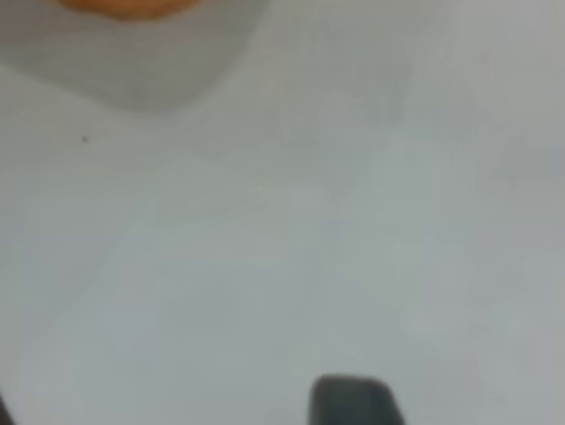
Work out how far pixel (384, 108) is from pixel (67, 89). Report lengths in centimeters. about 11.9 centimeters
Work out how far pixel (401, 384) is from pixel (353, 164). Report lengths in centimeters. about 8.1 centimeters
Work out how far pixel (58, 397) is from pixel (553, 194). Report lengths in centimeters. about 19.4 centimeters
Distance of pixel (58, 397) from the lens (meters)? about 0.435 meters
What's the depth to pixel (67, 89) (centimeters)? about 46.3 centimeters
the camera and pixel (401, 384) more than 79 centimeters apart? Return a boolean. false
